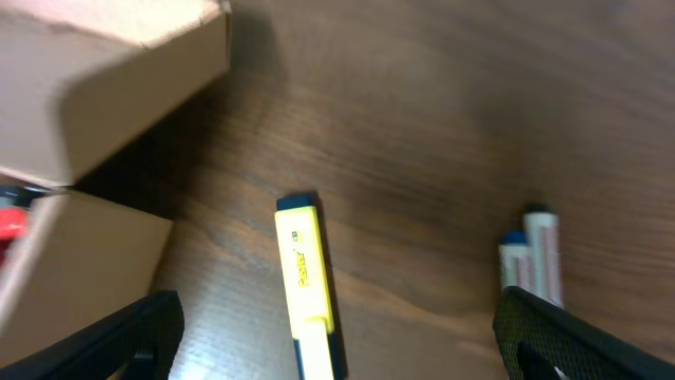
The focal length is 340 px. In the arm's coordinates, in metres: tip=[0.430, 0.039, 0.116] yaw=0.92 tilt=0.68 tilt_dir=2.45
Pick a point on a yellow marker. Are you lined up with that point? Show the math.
Yellow marker: at (303, 265)
Where the gripper would land if lowered vertically: (328, 293)
Error right in the image ~ -0.016 m
Error up in the image ~ 0.017 m
Image right, in the arm's axes = (cos(yaw), sin(yaw)) = (cos(0.92), sin(0.92)) = (0.606, 0.796)
Image up, in the arm's axes = (-sin(yaw), cos(yaw)) = (-0.796, 0.606)
Move = error right * image right + error up * image up = -0.016 * (0.606, 0.796) + 0.017 * (-0.796, 0.606) = (-0.023, -0.002) m
Goal = tip + move = (0.430, 0.039) + (-0.023, -0.002) = (0.407, 0.037) m
Length of the move = sqrt((-0.023)**2 + (-0.002)**2) = 0.023 m
Lined up (within 0.02 m)? 0.023 >= 0.02, so no
